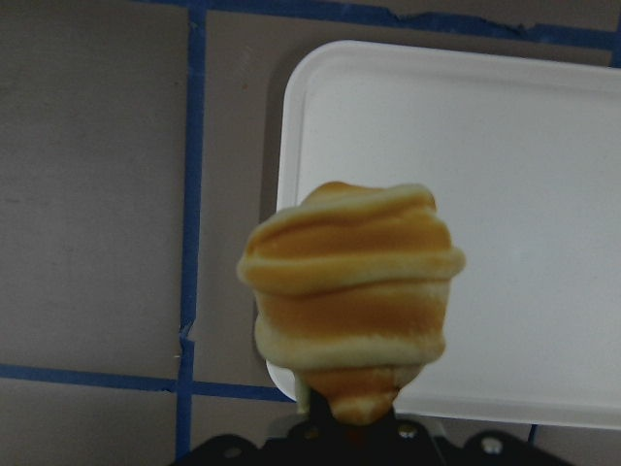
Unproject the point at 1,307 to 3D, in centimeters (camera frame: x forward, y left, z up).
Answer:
(28.9, 20.4, -5.0)

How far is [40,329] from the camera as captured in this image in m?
0.293

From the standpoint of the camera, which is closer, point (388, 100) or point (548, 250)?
point (388, 100)

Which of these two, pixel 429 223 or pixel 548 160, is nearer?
pixel 429 223

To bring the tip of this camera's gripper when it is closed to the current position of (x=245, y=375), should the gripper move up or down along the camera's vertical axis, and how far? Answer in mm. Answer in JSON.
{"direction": "down", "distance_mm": 37}

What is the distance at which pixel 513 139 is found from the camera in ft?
0.868

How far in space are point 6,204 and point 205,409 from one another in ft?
0.598

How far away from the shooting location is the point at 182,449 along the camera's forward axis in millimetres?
313

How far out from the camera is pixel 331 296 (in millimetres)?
133

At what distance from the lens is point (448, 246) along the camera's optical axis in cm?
13.8

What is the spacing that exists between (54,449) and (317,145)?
0.279 m

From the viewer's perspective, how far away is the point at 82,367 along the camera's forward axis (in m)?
0.299

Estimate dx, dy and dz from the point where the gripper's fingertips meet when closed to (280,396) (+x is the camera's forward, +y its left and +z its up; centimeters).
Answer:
(14.3, 3.5, -5.3)

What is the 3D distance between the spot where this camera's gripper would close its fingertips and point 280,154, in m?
0.151

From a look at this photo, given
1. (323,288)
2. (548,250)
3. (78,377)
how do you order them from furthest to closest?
1. (78,377)
2. (548,250)
3. (323,288)

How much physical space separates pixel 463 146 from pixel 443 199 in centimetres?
3.3

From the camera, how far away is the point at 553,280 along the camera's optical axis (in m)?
0.284

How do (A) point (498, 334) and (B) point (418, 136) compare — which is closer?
(B) point (418, 136)

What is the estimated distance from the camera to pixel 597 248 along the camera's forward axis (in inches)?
10.98

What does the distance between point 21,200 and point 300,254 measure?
0.224m

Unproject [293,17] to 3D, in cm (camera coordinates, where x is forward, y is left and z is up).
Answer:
(25.0, 1.3, 11.8)

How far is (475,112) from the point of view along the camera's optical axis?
0.261 m

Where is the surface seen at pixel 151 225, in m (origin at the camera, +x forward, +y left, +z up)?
(0.277, 0.102, 0.003)

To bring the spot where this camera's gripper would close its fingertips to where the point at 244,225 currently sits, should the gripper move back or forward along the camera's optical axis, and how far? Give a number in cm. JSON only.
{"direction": "forward", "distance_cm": 11.8}

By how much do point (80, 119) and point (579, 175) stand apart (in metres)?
0.299

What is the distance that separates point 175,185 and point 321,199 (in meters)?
0.157

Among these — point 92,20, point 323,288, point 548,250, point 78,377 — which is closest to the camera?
point 323,288
